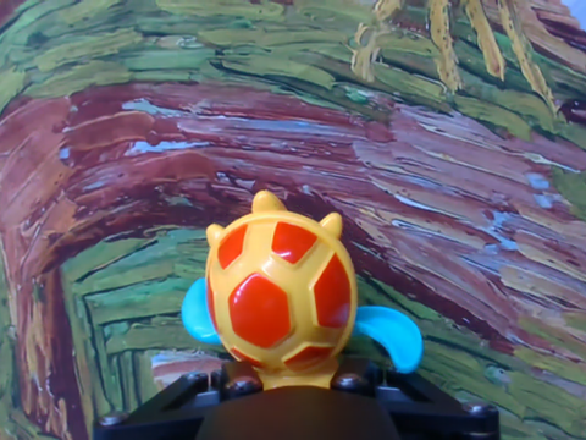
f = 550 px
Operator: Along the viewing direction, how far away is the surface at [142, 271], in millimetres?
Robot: 285 millimetres
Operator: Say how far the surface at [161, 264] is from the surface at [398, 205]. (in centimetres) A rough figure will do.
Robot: 12 centimetres
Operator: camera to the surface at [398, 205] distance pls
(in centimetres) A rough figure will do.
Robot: 28 centimetres
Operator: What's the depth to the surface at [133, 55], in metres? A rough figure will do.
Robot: 0.29 metres
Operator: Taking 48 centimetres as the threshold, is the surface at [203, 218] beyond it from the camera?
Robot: nope
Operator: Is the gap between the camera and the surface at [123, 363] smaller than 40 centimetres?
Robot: yep
